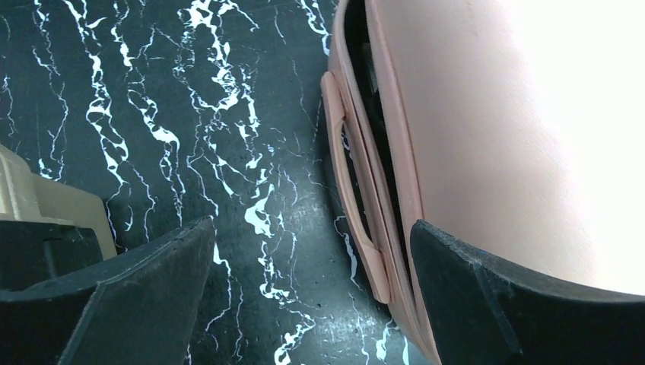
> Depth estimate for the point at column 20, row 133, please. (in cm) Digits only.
34.7
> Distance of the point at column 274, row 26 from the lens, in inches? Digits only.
15.8
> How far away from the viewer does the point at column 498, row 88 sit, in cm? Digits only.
16.2
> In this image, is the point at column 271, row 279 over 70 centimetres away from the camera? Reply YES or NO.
NO
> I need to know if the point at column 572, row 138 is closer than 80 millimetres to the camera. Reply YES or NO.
NO
